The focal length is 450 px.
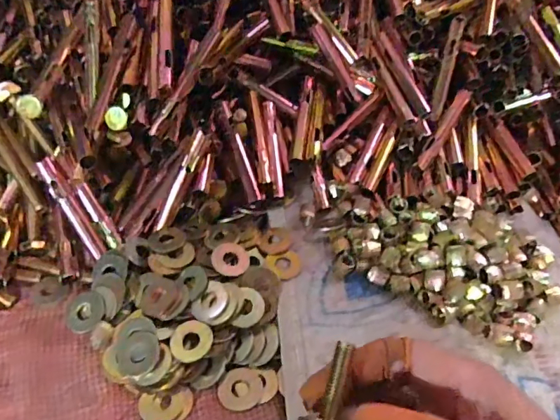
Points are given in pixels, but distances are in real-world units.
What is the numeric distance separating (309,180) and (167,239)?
0.377ft

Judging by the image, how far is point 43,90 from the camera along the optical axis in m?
0.322

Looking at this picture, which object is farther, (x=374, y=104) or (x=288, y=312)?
(x=374, y=104)

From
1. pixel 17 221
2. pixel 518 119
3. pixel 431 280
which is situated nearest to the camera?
pixel 431 280

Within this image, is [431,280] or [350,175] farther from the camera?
[350,175]

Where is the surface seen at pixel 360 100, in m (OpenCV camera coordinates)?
(0.067, -0.092, 0.380)

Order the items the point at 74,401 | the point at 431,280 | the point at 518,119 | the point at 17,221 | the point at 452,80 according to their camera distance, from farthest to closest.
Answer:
1. the point at 518,119
2. the point at 452,80
3. the point at 17,221
4. the point at 431,280
5. the point at 74,401

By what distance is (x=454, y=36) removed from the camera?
0.365 metres

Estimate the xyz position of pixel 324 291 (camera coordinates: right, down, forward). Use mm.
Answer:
(29, 52, 290)

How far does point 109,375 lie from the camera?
25.3cm

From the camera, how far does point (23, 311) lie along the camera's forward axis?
10.88 inches

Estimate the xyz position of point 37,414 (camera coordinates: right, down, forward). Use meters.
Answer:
(-0.128, 0.108, 0.234)

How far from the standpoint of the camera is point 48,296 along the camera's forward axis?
0.941 ft

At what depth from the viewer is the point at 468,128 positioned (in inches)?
14.34

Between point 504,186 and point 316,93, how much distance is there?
16.1 centimetres

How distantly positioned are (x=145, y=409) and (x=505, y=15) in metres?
0.414

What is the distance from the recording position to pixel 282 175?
34.2cm

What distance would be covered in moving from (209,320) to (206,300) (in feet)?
0.042

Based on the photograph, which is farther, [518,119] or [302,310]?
[518,119]

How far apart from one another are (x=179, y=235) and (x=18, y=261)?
108 millimetres

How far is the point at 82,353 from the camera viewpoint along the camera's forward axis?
0.260 meters

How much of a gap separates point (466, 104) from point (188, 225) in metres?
0.238

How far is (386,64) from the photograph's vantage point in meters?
0.371
